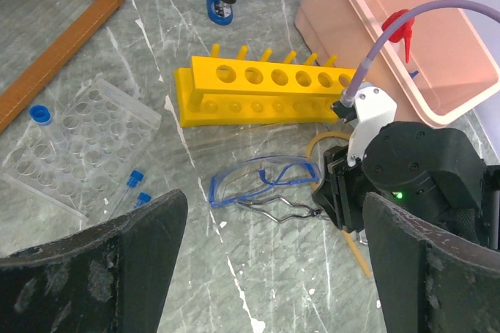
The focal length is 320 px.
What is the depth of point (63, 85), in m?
0.351
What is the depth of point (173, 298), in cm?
33.4
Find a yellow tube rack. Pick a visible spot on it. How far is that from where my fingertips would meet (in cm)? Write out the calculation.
Where the fingertips would meet: at (273, 196), depth ≈ 14.9 cm
Yellow tube rack: at (234, 91), depth ≈ 33.8 cm
Ahead = object depth - fingertip depth = 33.8 - 14.9 = 18.9 cm
Right of the fingertips ≈ -5.0 cm
Down from the fingertips ≈ -9.0 cm
Straight-line distance = sqrt(ahead^2 + right^2 + down^2) = sqrt(18.9^2 + (-5.0)^2 + (-9.0)^2) = 21.5 cm
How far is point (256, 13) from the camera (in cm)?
50.0
